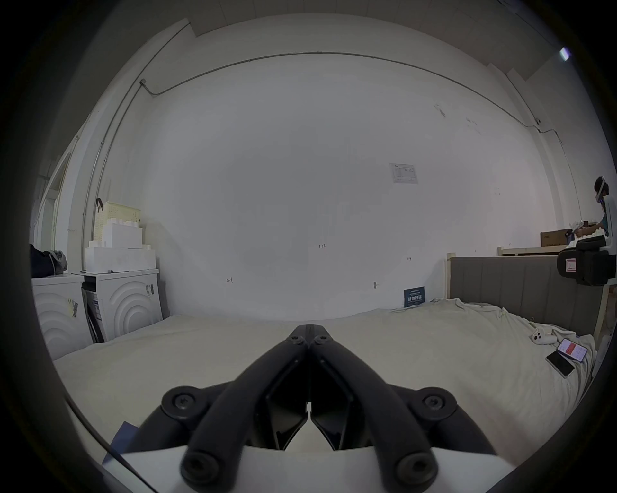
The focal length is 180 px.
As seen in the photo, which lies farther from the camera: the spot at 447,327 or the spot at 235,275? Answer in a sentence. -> Comparing the spot at 447,327 with the spot at 235,275, the object at greater depth is the spot at 235,275.
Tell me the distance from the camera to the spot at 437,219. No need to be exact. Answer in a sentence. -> The distance from the camera to the spot at 437,219 comes out to 1179 mm.
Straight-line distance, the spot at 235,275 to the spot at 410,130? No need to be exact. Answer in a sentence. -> The real-world distance between the spot at 235,275 and the spot at 410,130 is approximately 1839 mm.
